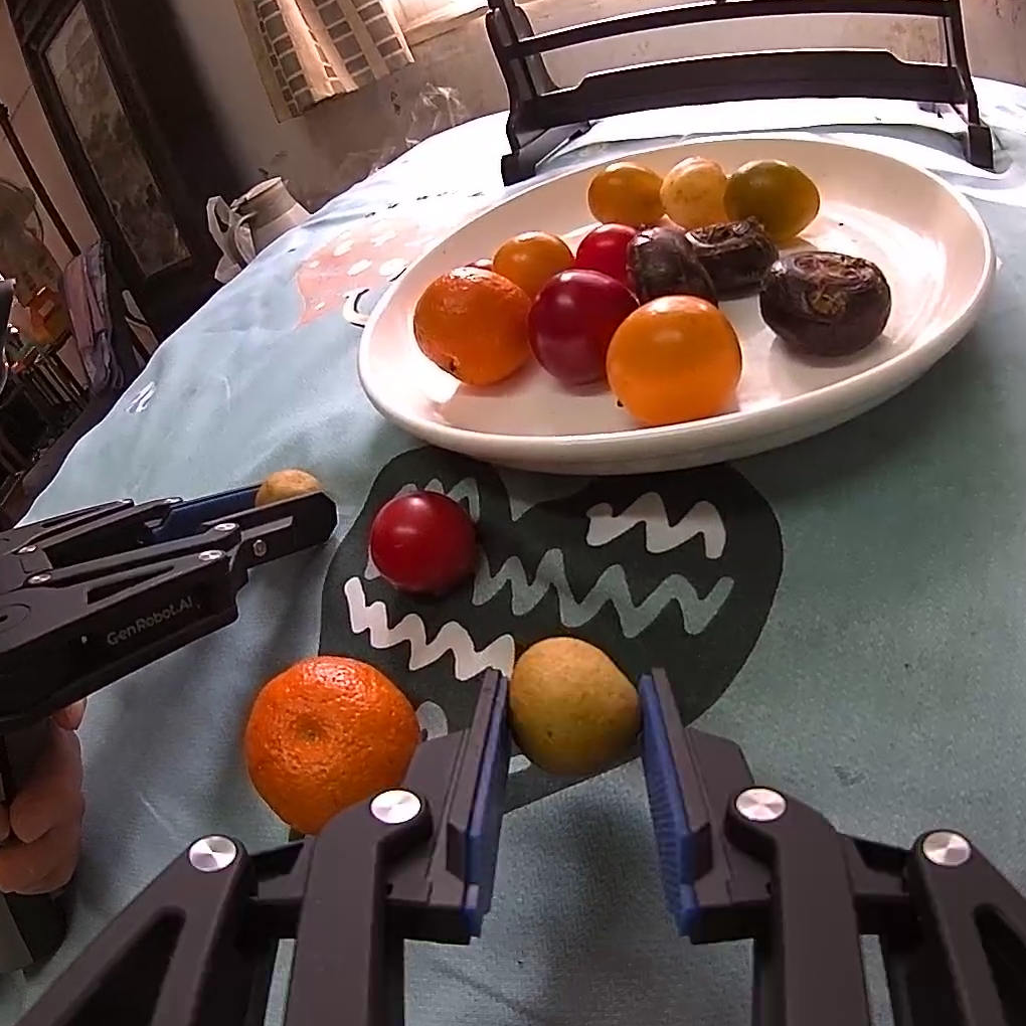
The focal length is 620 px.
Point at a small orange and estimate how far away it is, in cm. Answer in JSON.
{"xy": [333, 736], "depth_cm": 12.5}
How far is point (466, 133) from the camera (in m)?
0.590
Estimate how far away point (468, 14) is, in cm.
83.5
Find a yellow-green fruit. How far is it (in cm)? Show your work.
Position in the image: (573, 704)
Endpoints: (574, 639), (574, 775)
Size in the image = 775 - 639 = 136 px
Real size ≈ 2.6 cm
Depth = focal length · real size / size in the image = 620 · 2.6 / 136 = 11.9 cm
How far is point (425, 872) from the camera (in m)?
0.067
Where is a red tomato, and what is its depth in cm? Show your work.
Position in the image: (422, 536)
Endpoints: (369, 543), (476, 543)
Size in the image = 476 - 369 = 107 px
Real size ≈ 3.1 cm
Depth = focal length · real size / size in the image = 620 · 3.1 / 107 = 18.0 cm
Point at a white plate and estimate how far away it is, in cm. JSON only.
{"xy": [891, 214], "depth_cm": 22.3}
